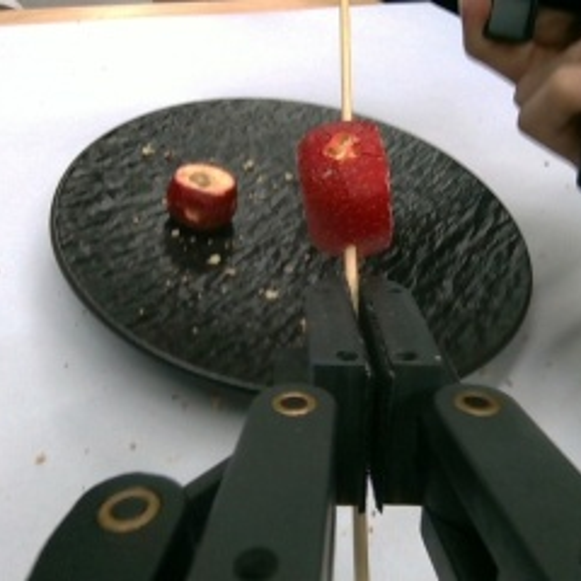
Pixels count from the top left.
Gust hitting the round black textured plate at x=197, y=294 on its outward-facing side: would it move left or right in the photo?
right
In standard image coordinates, is the x value of the round black textured plate at x=197, y=294 less than half the image width?
yes
